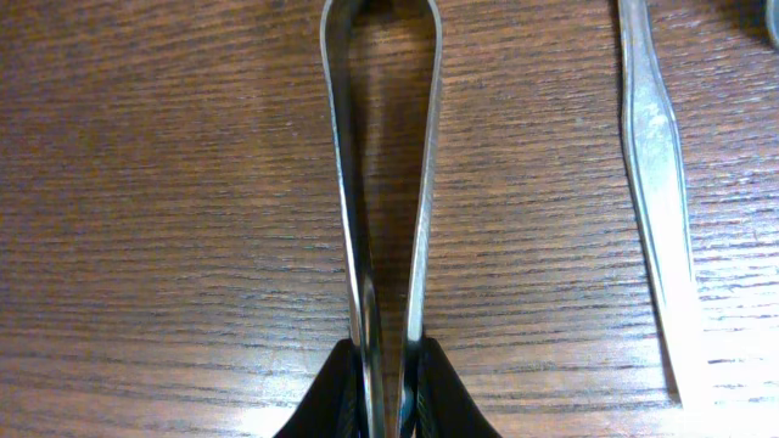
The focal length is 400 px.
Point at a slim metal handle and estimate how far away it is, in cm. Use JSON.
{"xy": [650, 134], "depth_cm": 8.0}
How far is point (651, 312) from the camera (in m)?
0.089
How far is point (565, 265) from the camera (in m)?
0.089
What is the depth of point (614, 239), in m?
0.086
